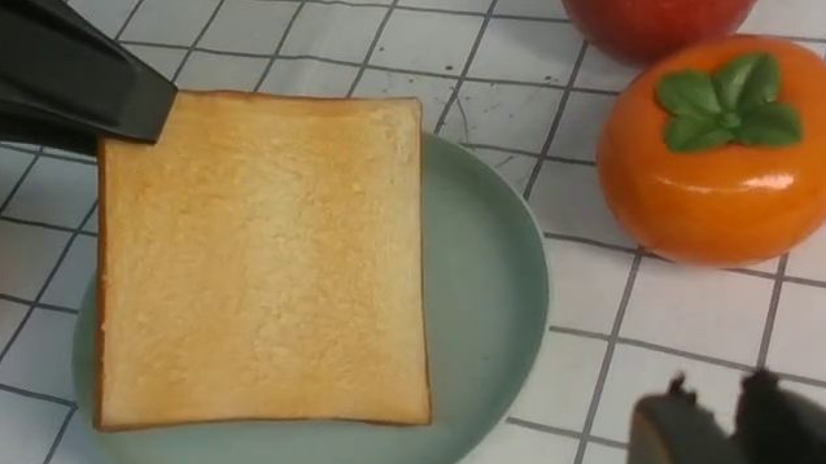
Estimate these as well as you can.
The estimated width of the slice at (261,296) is 115 mm.
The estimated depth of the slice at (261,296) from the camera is 418 mm.
